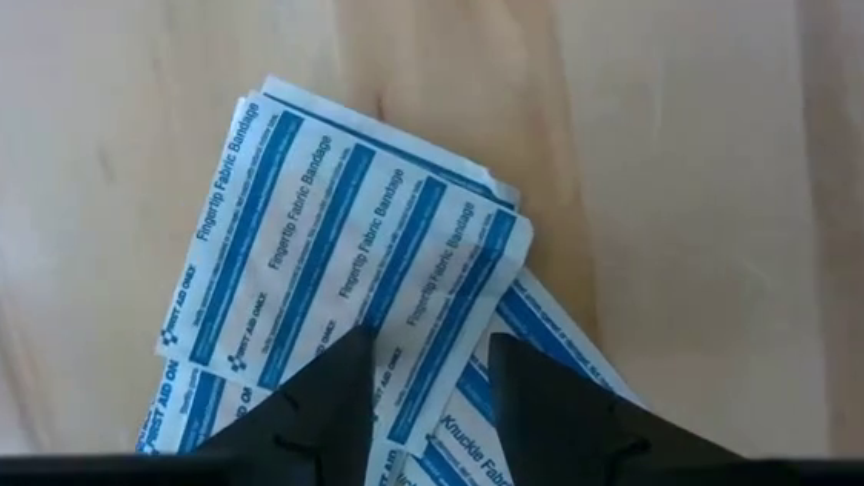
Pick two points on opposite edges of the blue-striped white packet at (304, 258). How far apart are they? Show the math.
Actual span ~ 6.3 cm
Endpoints: (200, 218), (481, 327)
Span in the image = sqrt((481 - 200)**2 + (327 - 218)**2) = 301 px
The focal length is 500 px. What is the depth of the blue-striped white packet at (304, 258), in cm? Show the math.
Depth = focal length * actual span / span in the image = 500 * 6.3 / 301 = 10.5 cm
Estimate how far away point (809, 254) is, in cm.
9.8
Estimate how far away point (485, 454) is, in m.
0.110
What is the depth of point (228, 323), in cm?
10.9
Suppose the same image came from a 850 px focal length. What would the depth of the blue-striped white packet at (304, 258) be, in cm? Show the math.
Depth = focal length * actual span / span in the image = 850 * 6.3 / 301 = 17.8 cm
